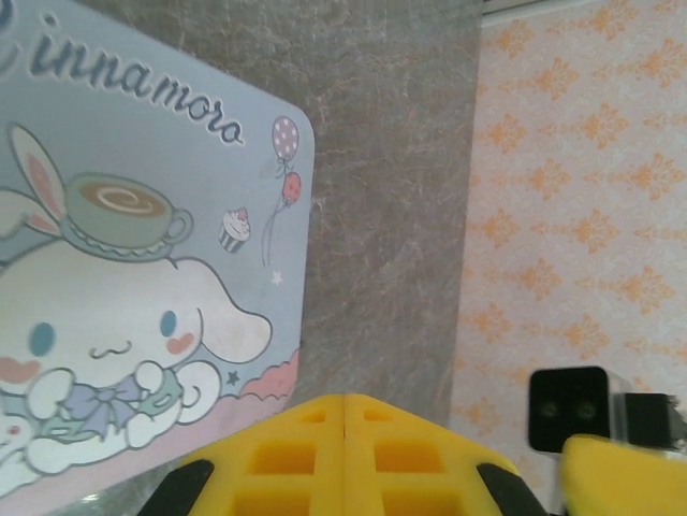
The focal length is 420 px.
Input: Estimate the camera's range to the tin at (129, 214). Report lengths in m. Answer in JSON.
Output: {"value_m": 0.117}
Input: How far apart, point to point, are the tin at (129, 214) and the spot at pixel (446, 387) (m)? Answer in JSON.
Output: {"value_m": 0.549}
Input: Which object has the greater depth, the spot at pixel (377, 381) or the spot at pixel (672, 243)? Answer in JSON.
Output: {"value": "spot at pixel (672, 243)"}
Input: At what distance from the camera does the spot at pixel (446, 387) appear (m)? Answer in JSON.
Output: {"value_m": 0.588}
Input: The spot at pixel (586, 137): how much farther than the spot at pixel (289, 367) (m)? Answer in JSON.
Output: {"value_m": 0.387}
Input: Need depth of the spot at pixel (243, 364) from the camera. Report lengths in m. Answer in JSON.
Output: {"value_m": 0.160}
